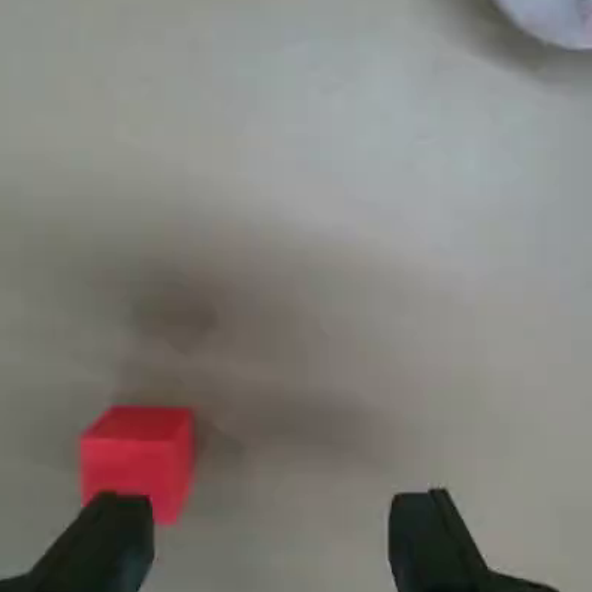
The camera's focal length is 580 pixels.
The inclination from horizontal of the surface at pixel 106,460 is 10°.
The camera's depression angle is 81°.
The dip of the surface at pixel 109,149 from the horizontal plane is 0°.
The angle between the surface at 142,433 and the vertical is 4°.
